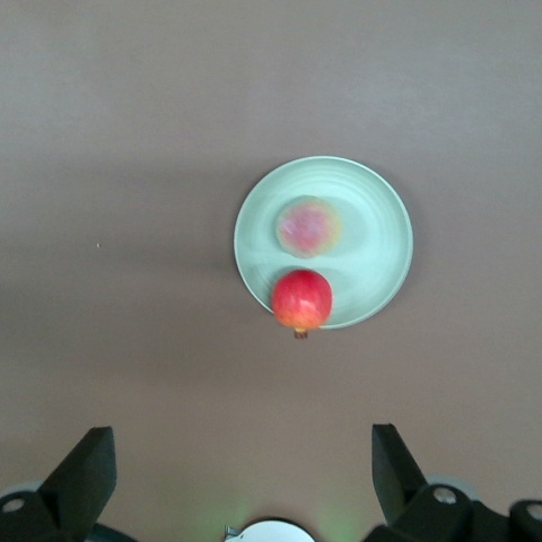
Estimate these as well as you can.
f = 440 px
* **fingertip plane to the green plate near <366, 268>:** 41.7 centimeters
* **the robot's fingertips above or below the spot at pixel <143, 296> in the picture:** Below
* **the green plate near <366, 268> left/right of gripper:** Right
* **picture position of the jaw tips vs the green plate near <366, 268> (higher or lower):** Lower
